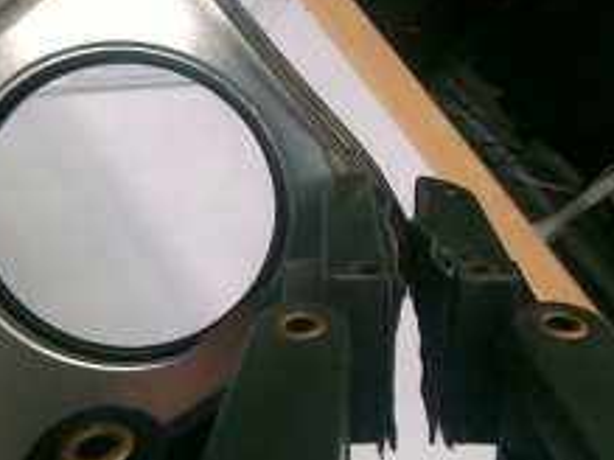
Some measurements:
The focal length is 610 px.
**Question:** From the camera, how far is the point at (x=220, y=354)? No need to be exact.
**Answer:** 10 centimetres.

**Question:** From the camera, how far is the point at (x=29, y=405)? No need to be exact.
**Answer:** 10 centimetres.

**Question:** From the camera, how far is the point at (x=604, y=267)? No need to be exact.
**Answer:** 184 centimetres.

